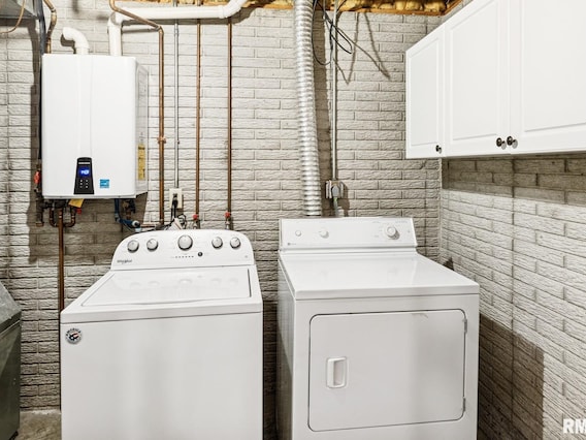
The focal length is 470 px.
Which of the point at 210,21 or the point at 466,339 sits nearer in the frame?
the point at 466,339

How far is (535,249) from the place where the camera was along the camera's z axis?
2.09m

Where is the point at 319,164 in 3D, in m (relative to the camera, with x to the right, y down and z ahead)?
(0.17, -0.35, 2.98)

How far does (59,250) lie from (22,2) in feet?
4.52

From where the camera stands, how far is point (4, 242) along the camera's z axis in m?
2.77

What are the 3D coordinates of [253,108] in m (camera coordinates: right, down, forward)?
(-0.25, -0.69, 2.92)

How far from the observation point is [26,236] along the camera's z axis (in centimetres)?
279

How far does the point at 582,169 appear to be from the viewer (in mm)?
1805

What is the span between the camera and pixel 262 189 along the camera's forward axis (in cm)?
296

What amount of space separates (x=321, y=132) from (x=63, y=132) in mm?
1492

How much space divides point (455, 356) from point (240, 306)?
0.92 m

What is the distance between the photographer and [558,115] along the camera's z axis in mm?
1504

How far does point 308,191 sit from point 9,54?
190 cm

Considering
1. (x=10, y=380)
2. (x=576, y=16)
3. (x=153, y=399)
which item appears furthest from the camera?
(x=10, y=380)

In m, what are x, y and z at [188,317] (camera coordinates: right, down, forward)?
(-0.41, 0.38, 1.84)

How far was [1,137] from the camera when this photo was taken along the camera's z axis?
272 centimetres

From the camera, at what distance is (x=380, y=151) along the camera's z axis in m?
3.06

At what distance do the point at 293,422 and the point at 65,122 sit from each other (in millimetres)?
1866

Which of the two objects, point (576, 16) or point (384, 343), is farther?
point (384, 343)

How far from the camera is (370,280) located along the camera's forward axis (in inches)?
80.0

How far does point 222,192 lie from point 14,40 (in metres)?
1.46

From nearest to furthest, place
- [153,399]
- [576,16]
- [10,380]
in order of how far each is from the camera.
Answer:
[576,16] → [153,399] → [10,380]
